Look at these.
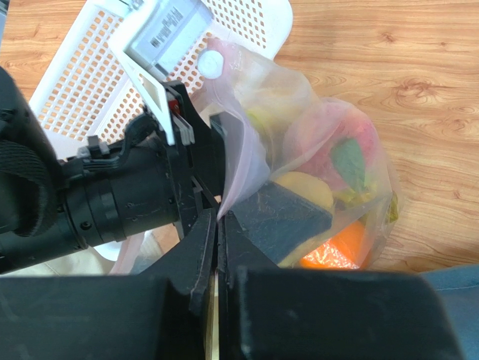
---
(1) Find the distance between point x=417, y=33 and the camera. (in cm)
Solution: 38.4
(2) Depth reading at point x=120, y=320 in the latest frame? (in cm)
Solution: 3.1
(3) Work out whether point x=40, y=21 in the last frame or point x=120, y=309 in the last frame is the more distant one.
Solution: point x=40, y=21 in the last frame
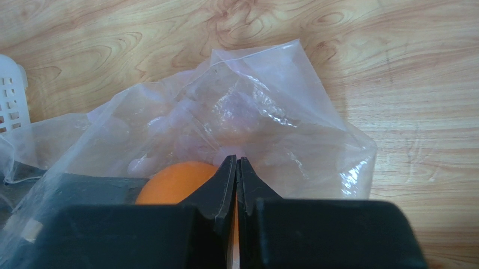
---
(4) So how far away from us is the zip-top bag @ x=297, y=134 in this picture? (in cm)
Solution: 16.1
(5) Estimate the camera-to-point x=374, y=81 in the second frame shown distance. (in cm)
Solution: 13.8
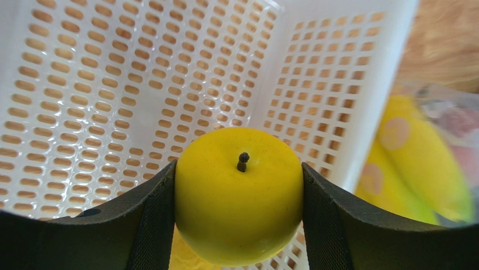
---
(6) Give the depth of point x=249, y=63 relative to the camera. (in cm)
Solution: 22.7
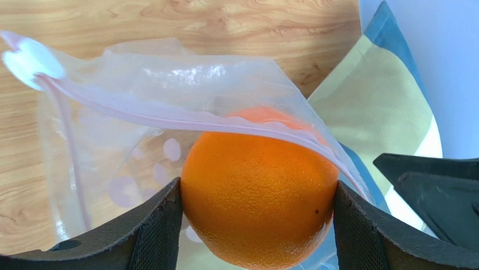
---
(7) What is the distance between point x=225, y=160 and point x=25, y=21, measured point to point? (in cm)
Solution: 28.3
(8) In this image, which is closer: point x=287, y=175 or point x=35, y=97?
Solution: point x=287, y=175
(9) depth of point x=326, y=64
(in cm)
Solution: 53.6
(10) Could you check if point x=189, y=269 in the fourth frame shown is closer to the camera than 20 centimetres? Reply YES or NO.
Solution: NO.
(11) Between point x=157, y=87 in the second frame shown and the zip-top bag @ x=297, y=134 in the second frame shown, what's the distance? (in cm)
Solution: 11.0
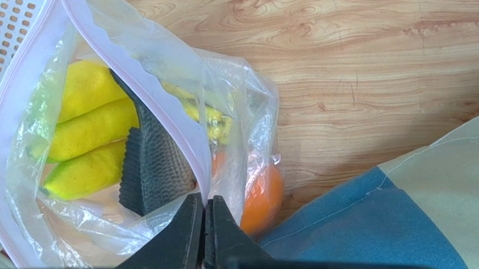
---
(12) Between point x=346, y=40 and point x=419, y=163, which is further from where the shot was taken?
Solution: point x=346, y=40
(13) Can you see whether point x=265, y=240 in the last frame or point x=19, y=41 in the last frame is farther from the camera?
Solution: point x=19, y=41 in the last frame
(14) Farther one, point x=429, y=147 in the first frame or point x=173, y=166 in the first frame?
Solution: point x=429, y=147 in the first frame
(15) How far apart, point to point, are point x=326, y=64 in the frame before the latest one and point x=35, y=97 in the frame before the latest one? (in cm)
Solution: 42.0
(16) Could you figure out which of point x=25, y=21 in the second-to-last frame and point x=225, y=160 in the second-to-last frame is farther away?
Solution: point x=25, y=21 in the second-to-last frame
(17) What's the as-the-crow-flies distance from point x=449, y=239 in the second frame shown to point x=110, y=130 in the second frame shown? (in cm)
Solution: 26.1
